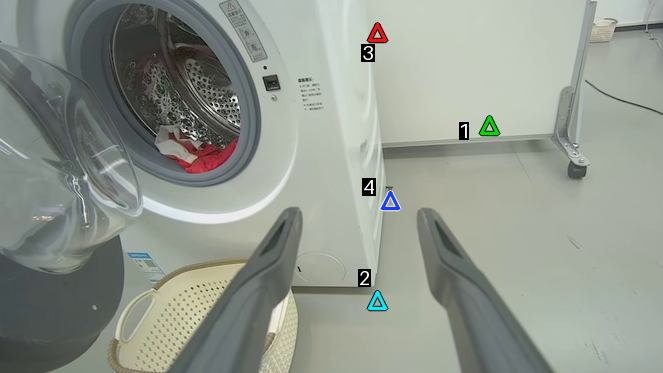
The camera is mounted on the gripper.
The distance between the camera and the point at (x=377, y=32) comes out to 905 mm.
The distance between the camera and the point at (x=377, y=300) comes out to 641 mm.
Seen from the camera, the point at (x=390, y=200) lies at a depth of 954 mm.
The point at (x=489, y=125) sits 996 mm from the camera.
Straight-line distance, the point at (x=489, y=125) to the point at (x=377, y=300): 726 mm.
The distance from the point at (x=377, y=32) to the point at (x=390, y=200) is 502 mm.
